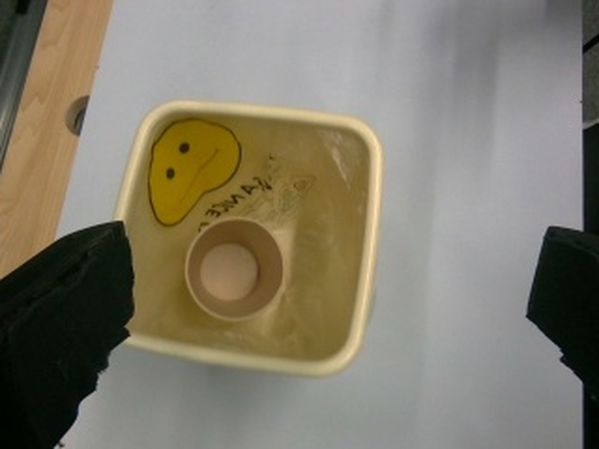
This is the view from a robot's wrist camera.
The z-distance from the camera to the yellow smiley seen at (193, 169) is 300 mm.
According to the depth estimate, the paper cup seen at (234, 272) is 363 mm from the camera.
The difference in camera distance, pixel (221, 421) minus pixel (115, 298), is 277 mm.
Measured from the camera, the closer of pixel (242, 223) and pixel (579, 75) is pixel (242, 223).
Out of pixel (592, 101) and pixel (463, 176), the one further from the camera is pixel (592, 101).
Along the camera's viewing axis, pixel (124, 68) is 440 mm out.
